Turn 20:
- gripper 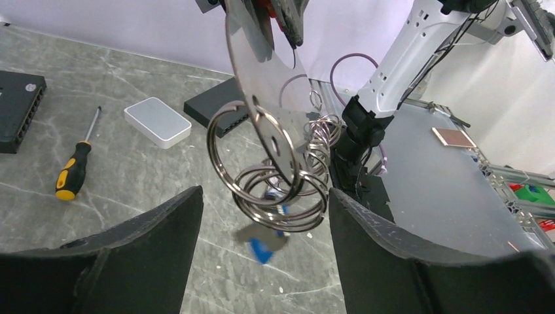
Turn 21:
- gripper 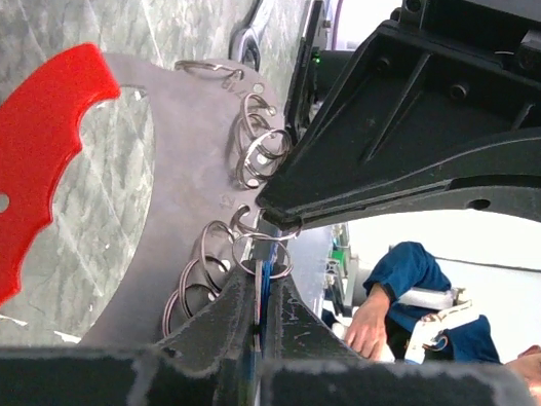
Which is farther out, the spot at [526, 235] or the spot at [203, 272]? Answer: spot at [526, 235]
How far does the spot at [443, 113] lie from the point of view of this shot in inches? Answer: 6.3
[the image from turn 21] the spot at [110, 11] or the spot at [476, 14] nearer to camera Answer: spot at [476, 14]
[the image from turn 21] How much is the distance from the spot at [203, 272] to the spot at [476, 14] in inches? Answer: 5.1
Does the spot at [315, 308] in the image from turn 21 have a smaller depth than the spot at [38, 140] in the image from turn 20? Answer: no
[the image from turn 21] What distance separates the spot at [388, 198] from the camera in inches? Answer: 6.1
